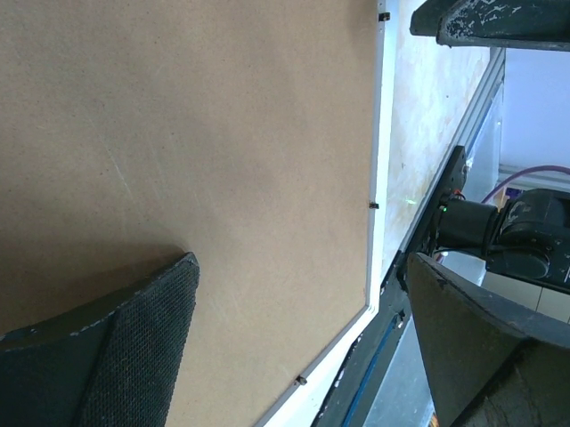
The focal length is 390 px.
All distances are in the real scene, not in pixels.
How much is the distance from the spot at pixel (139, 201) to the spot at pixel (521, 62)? roughly 65.0 centimeters
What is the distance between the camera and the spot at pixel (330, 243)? 23.9 centimeters.
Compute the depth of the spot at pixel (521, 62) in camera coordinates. Somewhere near 57.4 centimeters.
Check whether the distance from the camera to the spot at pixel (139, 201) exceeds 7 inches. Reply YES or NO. NO.
